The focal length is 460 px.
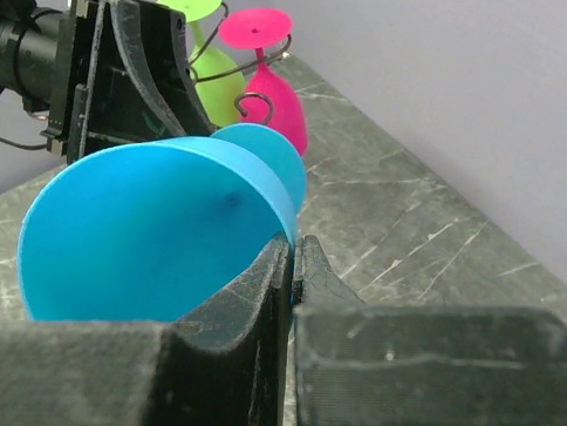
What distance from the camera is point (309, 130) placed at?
83.5cm

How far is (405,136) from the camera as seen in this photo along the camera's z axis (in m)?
0.78

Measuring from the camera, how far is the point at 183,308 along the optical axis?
0.641 ft

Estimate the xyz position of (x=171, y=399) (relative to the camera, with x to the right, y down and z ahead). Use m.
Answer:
(-0.008, 0.013, 0.032)

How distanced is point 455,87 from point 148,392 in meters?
0.66

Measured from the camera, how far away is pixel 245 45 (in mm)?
449

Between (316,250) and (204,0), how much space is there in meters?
0.45

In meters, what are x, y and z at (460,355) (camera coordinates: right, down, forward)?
(0.013, 0.010, 0.033)

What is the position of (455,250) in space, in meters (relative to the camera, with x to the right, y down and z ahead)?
(0.255, 0.055, 0.671)

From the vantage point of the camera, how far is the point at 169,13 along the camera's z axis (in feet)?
0.90

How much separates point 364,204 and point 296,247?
24.22 inches

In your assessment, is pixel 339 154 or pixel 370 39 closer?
pixel 370 39

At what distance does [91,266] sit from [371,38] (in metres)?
0.65

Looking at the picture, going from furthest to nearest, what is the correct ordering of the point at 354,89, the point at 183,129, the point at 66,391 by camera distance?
the point at 354,89 → the point at 183,129 → the point at 66,391

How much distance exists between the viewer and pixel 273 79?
1.704 ft

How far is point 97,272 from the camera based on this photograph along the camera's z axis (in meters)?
0.17

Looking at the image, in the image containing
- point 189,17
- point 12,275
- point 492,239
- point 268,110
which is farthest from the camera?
point 12,275

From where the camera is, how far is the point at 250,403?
0.06 m

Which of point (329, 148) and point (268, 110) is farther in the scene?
point (329, 148)

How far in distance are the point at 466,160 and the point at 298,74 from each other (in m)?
0.41

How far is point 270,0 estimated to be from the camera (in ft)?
2.92

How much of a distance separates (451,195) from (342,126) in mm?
235

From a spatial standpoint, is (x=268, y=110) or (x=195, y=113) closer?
(x=195, y=113)
